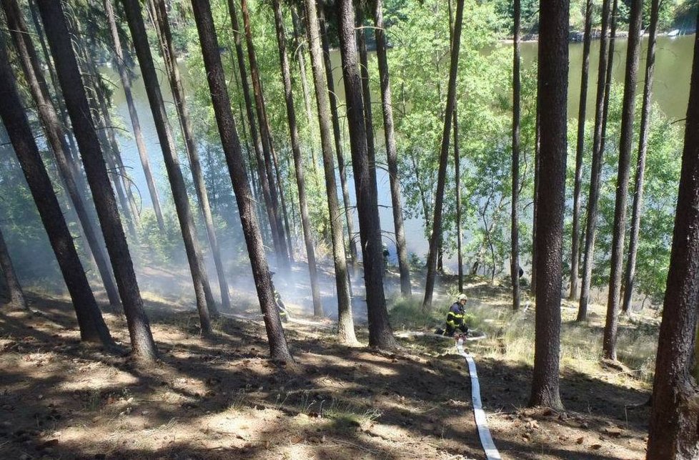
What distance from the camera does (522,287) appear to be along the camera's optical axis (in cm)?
2192

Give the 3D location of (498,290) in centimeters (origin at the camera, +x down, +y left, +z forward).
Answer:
(299, -734, 2098)

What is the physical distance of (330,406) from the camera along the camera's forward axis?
630cm

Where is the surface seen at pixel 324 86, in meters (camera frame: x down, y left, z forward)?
(-3.09, 0.55, 9.23)

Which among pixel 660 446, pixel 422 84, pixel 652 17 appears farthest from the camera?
pixel 422 84

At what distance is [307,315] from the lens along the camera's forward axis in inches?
630

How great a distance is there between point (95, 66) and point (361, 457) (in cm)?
2449

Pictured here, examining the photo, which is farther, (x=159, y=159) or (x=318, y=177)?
(x=159, y=159)

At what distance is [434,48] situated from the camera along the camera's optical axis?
20203 millimetres

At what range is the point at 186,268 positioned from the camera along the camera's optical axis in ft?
76.3

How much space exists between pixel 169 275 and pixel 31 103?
10.3 meters

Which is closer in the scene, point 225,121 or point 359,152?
point 225,121

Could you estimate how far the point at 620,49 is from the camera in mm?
44375

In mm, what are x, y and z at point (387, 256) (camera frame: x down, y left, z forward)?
(1435, -2036, 23125)

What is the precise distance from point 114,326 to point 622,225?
1284 centimetres

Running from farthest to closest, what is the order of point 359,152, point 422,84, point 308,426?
point 422,84 → point 359,152 → point 308,426

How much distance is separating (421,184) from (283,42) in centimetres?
1278

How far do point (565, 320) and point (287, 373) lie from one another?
11851mm

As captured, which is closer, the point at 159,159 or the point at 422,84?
the point at 422,84

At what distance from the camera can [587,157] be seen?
73.5ft

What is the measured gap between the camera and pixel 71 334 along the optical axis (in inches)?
352

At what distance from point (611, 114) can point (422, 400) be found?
19.1 m

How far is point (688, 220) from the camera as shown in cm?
414
